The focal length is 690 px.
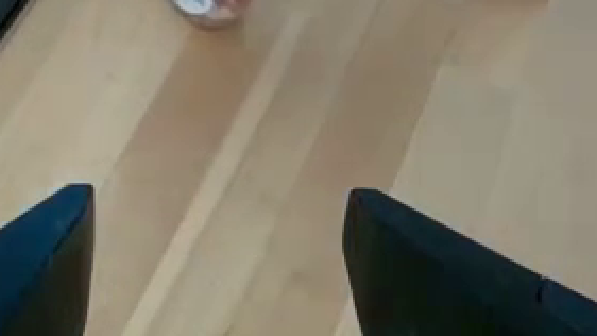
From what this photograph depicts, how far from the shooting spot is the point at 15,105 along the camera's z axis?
0.383m

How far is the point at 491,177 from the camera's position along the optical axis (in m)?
0.418

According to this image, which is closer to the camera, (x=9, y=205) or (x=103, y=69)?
(x=9, y=205)

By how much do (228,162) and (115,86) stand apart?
0.082 metres

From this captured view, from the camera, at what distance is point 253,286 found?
0.372m

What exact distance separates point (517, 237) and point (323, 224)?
10.5 centimetres

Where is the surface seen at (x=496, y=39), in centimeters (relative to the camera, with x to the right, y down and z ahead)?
(12.0, -8.2, 45.5)

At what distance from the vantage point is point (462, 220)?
0.406 m

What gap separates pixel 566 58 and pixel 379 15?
11.6cm

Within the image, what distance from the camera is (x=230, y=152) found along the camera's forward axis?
397 millimetres

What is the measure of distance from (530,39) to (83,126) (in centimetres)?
28.2

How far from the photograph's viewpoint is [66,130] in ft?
1.258

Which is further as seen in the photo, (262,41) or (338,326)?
(262,41)

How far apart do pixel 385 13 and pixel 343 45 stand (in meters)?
0.038

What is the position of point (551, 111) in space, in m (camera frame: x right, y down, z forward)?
(0.146, -0.035, 0.441)

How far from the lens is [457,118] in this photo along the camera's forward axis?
430mm

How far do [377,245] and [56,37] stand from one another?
0.357m

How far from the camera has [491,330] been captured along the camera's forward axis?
7.3 cm

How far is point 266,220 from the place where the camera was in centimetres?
38.6

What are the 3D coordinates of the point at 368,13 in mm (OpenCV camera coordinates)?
(43, -99, 447)
